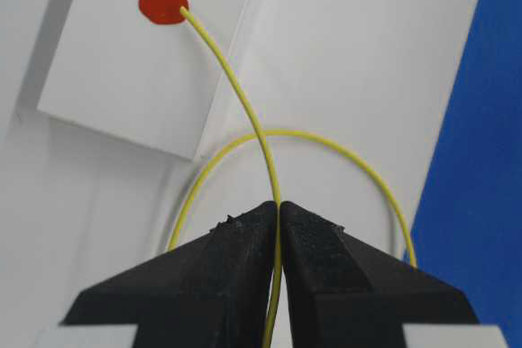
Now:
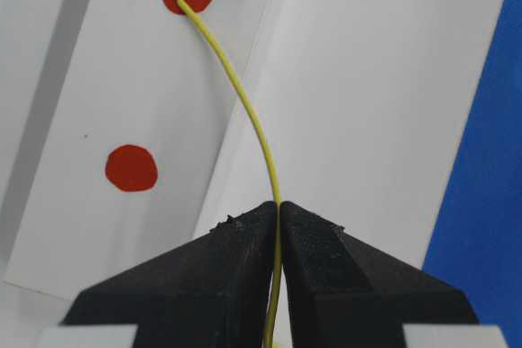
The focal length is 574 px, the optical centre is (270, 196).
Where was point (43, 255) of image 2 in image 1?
[76, 83]
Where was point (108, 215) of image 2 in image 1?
[140, 46]
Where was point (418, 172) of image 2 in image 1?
[437, 35]
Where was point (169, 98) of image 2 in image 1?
out of view
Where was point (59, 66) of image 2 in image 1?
out of view
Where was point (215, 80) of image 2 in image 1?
out of view
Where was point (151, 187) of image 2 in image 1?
[182, 20]
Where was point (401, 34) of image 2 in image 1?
out of view
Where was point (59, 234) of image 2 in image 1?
[92, 63]
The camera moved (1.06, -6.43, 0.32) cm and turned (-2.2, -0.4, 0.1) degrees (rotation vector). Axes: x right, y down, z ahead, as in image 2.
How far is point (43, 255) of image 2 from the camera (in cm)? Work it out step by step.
Same point in image 1: (76, 83)
Lens distortion: small
Corrected for the turn = (76, 83) rotated by (2.2, 0.4, -0.1) degrees = (79, 61)
Shift in y = 61 - 255 = -194 px
Pixels from centre = 61 - 196 = -135 px
Depth = (focal length * move down - pixels from centre * move ahead) / shift = (574 * (-6.43) - (-135) * 0.32) / (-194) = (-3690.82 - (-43.2)) / (-194) = -3647.62 / (-194) = 18.8 cm
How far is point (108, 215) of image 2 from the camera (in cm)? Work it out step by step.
Same point in image 1: (140, 46)
Lens distortion: small
Corrected for the turn = (140, 46) rotated by (2.2, 0.4, -0.1) degrees = (143, 23)
Shift in y = 23 - 215 = -192 px
Pixels from centre = 23 - 196 = -173 px
Depth = (focal length * move down - pixels from centre * move ahead) / shift = (574 * (-6.43) - (-173) * 0.32) / (-192) = (-3690.82 - (-55.36)) / (-192) = -3635.46 / (-192) = 18.9 cm
